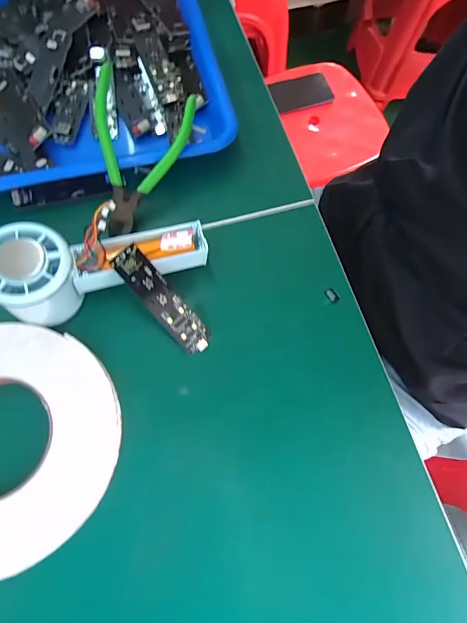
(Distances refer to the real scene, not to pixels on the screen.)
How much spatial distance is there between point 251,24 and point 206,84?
68.6 cm

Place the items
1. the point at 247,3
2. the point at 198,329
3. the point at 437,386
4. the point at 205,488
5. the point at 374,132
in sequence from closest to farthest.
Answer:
1. the point at 198,329
2. the point at 437,386
3. the point at 205,488
4. the point at 374,132
5. the point at 247,3

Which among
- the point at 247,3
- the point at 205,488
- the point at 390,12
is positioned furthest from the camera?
the point at 390,12

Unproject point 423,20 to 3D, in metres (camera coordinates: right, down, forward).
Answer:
(0.553, -0.846, 1.091)

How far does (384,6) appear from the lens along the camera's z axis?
136.0 cm

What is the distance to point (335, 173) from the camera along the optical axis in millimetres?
720

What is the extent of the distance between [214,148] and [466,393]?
37.8cm

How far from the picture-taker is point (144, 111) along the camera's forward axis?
0.341 m

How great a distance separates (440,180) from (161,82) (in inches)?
10.22

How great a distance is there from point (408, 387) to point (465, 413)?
6.6cm

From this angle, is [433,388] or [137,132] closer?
[137,132]

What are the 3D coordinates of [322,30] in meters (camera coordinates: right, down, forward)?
(0.346, -1.094, 1.463)

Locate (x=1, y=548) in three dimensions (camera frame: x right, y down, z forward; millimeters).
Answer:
(-139, 142, 225)

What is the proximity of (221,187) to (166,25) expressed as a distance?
0.561 feet

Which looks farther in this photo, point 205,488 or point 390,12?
point 390,12

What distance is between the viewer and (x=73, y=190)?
0.323 m

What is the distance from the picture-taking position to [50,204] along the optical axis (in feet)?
1.042

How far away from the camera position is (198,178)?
344 mm

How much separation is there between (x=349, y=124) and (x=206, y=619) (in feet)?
2.826

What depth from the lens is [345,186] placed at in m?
0.461

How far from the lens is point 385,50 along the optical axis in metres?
1.165

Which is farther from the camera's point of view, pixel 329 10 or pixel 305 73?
pixel 329 10

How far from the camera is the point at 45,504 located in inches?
9.33
